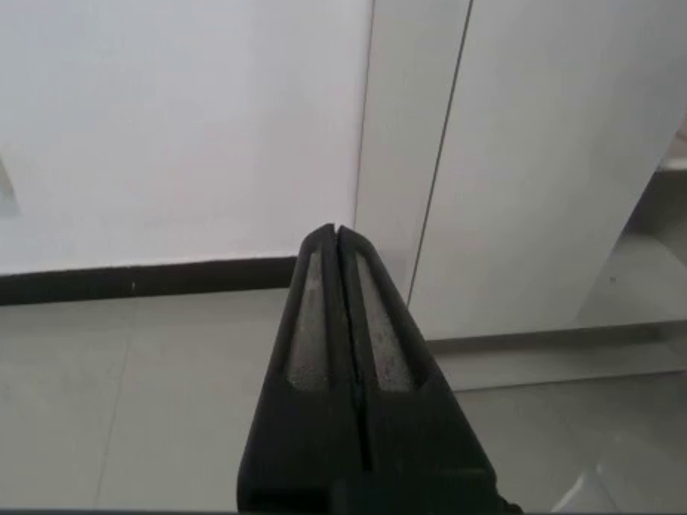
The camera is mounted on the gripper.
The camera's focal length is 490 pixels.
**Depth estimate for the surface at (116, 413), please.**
Depth: 74.5 centimeters.

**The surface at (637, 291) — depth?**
It's about 86.2 centimeters away.

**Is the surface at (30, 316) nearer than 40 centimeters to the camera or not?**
no

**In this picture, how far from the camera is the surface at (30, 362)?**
78.6 centimeters from the camera.

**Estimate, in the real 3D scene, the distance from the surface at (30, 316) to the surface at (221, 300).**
Around 35.9 centimeters.

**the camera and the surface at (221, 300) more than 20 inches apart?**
yes

